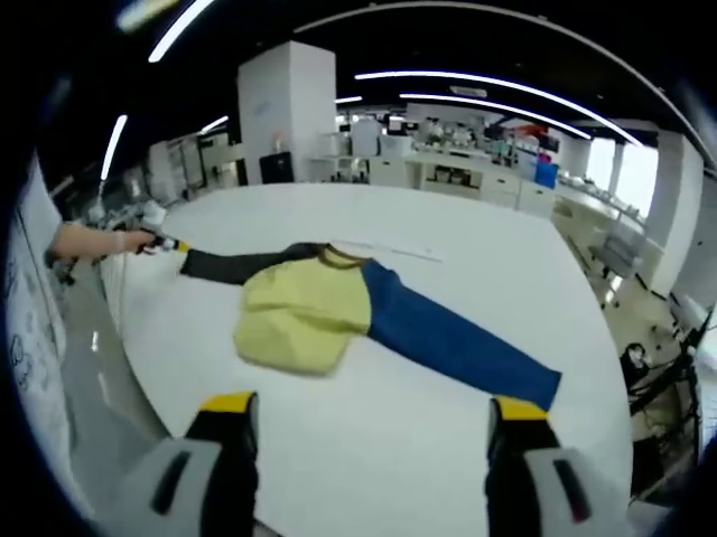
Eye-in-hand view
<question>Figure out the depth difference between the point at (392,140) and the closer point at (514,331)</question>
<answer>From the viewpoint, the point at (392,140) is farther than the point at (514,331) by approximately 175.5cm.</answer>
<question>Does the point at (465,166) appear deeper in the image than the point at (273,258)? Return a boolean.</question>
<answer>true</answer>
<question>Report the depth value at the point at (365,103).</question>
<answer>Relative to the camera, the point at (365,103) sits at a depth of 492.7cm.</answer>
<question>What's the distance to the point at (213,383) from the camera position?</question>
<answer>The depth of the point at (213,383) is 27.7cm.</answer>
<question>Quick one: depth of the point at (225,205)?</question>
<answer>From where the picture was taken, the point at (225,205) is about 106.5cm away.</answer>
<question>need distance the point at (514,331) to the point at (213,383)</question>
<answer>The direct distance between the point at (514,331) and the point at (213,383) works out to 49.7cm.</answer>
